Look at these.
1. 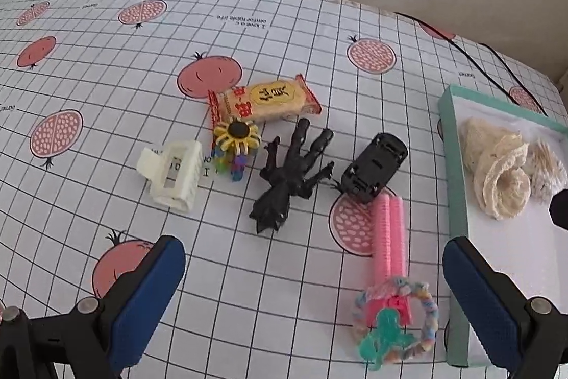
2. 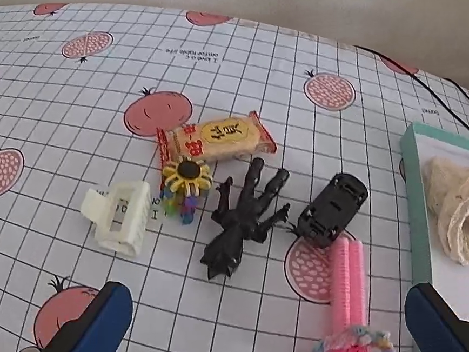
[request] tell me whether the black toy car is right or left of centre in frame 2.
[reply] Right.
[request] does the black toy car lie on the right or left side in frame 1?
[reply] Right.
